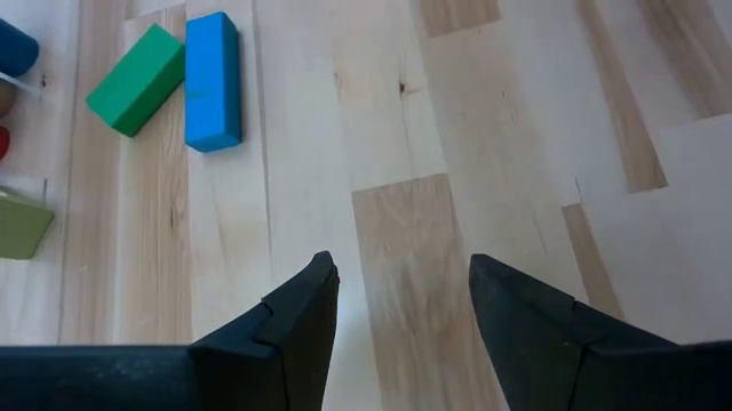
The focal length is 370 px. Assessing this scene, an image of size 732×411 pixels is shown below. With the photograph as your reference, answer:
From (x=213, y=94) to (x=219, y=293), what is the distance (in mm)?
102

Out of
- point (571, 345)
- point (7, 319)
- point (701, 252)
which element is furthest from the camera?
point (7, 319)

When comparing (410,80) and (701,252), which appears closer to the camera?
(701,252)

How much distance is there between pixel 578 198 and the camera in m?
0.16

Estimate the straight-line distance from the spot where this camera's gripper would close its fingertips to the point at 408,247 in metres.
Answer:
0.06

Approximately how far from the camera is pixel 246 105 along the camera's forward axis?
202mm

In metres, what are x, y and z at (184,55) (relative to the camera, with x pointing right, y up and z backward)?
(-0.104, 0.087, -0.207)

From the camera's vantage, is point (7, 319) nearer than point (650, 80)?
No

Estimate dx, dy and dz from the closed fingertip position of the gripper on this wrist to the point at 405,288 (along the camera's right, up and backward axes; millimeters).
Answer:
(6, -16, -53)

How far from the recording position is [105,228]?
200mm

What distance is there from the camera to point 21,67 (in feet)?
0.78

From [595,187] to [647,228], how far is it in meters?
0.03

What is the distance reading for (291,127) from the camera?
193 millimetres

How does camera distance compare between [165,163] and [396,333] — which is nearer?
[396,333]

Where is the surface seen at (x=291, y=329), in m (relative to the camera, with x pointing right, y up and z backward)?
(-0.013, -0.021, -0.063)

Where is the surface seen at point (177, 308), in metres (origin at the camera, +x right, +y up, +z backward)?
(-0.094, -0.049, -0.180)

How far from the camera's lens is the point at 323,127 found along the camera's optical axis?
19.0 centimetres

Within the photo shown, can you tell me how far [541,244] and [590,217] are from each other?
2.3 cm

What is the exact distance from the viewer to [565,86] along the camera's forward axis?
0.559ft

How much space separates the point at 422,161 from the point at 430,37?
6.9cm

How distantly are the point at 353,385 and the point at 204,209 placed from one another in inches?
4.49

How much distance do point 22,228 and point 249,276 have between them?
0.432 feet

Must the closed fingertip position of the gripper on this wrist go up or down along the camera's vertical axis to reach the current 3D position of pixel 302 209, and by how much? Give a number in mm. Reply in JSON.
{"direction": "up", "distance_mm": 19}

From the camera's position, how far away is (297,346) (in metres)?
0.07

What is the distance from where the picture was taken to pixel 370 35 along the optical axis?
0.20m

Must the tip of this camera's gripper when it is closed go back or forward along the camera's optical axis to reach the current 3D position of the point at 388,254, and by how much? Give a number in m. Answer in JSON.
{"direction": "forward", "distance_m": 0.058}

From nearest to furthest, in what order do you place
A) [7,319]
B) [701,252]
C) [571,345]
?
[571,345]
[701,252]
[7,319]
